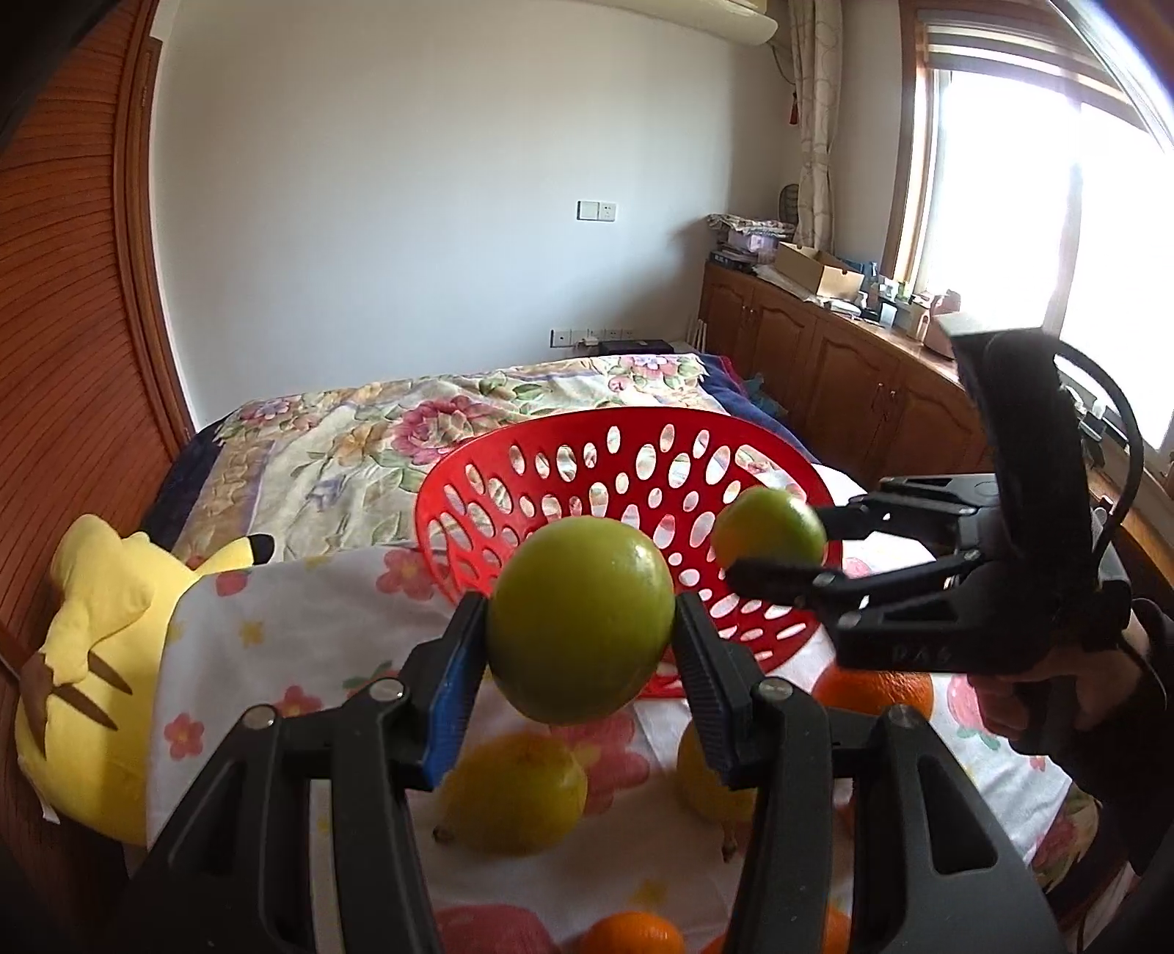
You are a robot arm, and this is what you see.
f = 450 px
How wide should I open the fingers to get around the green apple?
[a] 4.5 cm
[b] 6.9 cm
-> [a]
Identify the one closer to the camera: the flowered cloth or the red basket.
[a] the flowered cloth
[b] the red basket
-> [a]
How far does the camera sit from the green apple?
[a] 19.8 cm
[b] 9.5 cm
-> [b]
